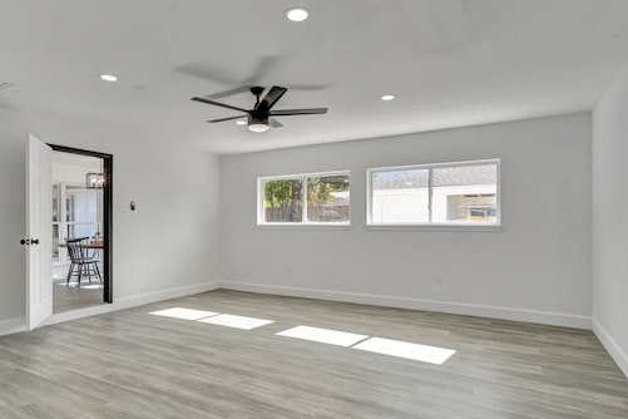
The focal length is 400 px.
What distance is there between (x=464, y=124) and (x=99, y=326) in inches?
201

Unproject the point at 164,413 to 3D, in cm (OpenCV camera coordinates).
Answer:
(-95, 130, 249)

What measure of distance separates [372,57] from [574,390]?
284 centimetres

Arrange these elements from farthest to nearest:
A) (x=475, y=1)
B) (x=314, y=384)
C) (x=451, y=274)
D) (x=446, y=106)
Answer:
(x=451, y=274) > (x=446, y=106) > (x=314, y=384) > (x=475, y=1)

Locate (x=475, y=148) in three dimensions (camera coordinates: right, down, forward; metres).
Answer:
(2.07, -0.78, 5.36)

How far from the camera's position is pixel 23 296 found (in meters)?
4.33

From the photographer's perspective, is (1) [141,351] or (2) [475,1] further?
(1) [141,351]

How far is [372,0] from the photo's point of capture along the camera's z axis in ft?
7.62

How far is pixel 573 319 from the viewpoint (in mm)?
4757

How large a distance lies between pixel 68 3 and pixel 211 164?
502cm

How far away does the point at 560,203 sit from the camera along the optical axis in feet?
15.9

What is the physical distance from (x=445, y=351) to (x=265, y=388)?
5.94ft

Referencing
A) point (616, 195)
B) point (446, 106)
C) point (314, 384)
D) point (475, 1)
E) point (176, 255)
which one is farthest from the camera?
point (176, 255)

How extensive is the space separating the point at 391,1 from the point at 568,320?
4.25 meters

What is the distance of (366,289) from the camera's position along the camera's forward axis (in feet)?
19.7

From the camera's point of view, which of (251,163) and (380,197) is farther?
(251,163)

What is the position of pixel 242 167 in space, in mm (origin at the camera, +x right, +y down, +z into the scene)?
(-1299, -749, 7212)

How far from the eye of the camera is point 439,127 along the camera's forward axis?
541 centimetres

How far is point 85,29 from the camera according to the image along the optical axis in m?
2.56

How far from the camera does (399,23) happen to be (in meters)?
2.60

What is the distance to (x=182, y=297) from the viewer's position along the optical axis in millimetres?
6352

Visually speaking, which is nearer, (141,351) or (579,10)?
(579,10)

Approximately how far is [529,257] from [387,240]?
176cm
